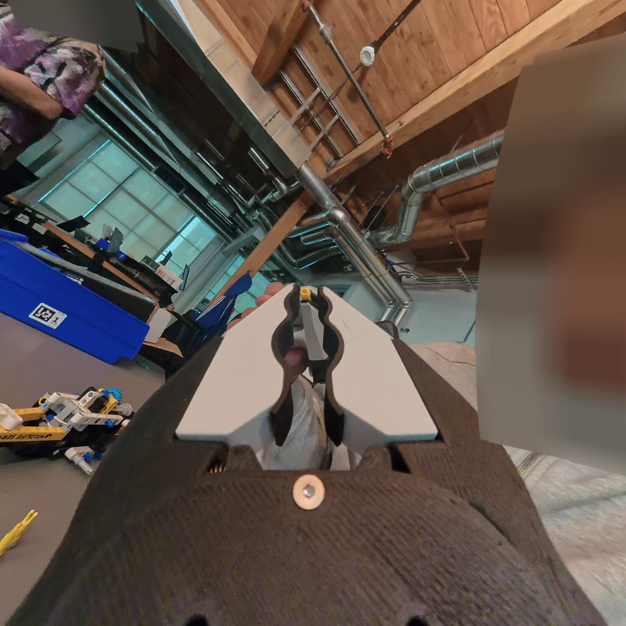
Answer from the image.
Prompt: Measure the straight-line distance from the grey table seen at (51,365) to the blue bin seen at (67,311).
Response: 132 mm

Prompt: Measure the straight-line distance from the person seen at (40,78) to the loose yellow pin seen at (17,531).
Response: 1620 mm

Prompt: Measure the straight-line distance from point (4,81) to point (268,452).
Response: 1607 mm

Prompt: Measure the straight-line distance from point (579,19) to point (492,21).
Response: 622 mm

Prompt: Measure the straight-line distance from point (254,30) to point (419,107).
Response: 1947 mm

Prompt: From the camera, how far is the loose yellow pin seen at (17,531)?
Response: 164 mm

